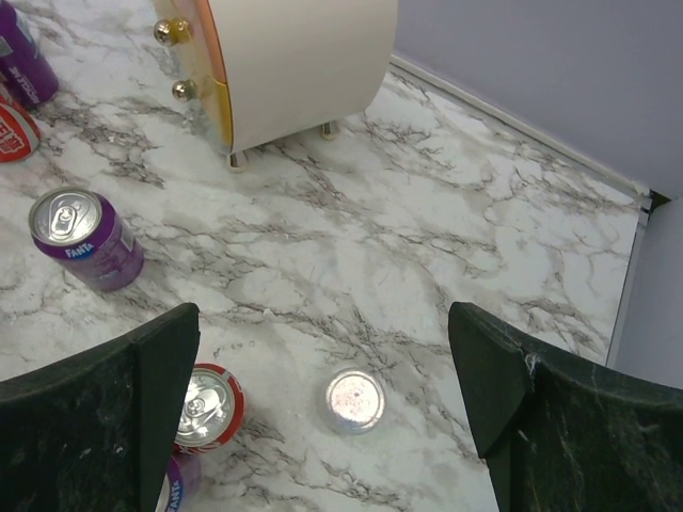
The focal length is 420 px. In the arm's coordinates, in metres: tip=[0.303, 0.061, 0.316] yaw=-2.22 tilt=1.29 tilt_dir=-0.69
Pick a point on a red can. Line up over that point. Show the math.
Red can: at (211, 416)
Going straight down, the gripper lands at: (286, 393)
Offset right in the picture ≈ -0.057 m
Offset up in the picture ≈ -0.027 m
Picture right, in the arm's axes = (cos(yaw), sin(yaw)) = (cos(-2.22), sin(-2.22)) = (-0.605, -0.797)
Picture up, in the arm's axes = (-sin(yaw), cos(yaw)) = (0.797, -0.605)
Move = offset right · picture right + offset up · picture up = -0.057 · (-0.605, -0.797) + (-0.027) · (0.797, -0.605) = (0.013, 0.062) m
Goal = tip + move = (0.303, 0.061) + (0.013, 0.062) = (0.316, 0.123) m
Length of the move = √(0.013² + 0.062²) = 0.063 m
Lined up to begin with (within 0.02 m)? 0.063 ≥ 0.02, so no
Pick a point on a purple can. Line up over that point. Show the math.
Purple can: at (79, 229)
Going straight down, the gripper lands at: (286, 393)
Offset right in the picture ≈ -0.176 m
Offset up in the picture ≈ 0.113 m
Picture right, in the arm's axes = (cos(yaw), sin(yaw)) = (cos(-2.22), sin(-2.22)) = (-0.605, -0.797)
Picture up, in the arm's axes = (-sin(yaw), cos(yaw)) = (0.797, -0.605)
Move = offset right · picture right + offset up · picture up = -0.176 · (-0.605, -0.797) + 0.113 · (0.797, -0.605) = (0.197, 0.072) m
Goal = tip + move = (0.303, 0.061) + (0.197, 0.072) = (0.500, 0.133) m
Length of the move = √(0.197² + 0.072²) = 0.210 m
Lined up to begin with (within 0.02 m)? 0.210 ≥ 0.02, so no
